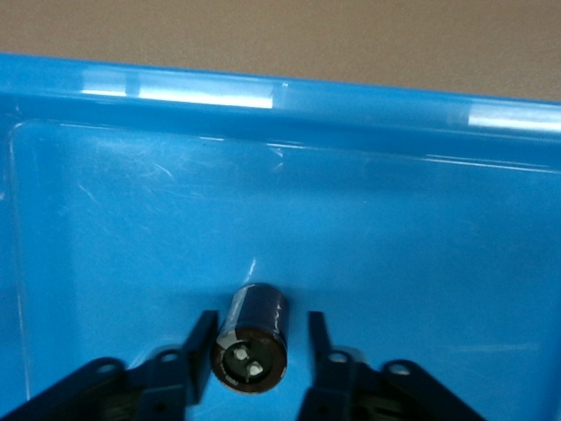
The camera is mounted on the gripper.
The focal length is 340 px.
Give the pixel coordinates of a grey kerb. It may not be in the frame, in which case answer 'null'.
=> null
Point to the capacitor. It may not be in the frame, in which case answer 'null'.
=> x=252, y=338
